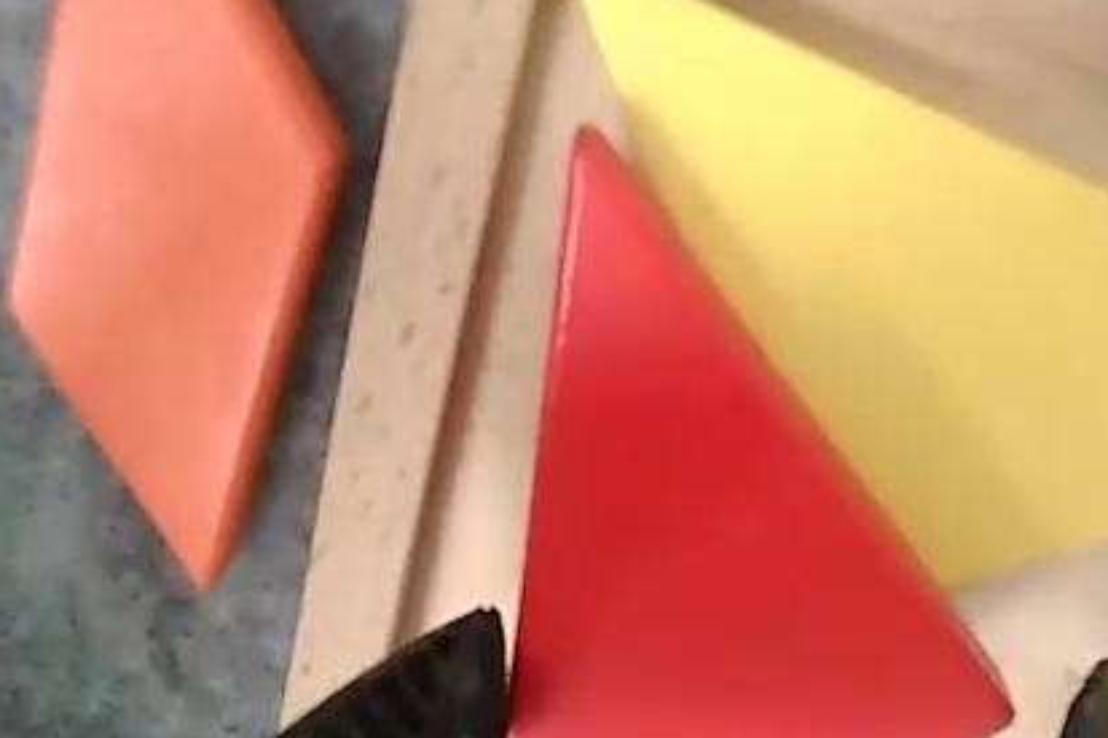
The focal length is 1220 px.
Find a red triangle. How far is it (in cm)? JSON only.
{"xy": [741, 656], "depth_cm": 11.1}
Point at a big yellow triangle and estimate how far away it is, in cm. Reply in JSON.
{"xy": [1044, 369], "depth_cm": 11.6}
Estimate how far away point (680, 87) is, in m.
0.107
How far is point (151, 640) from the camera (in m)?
0.142
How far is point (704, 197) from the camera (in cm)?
11.1
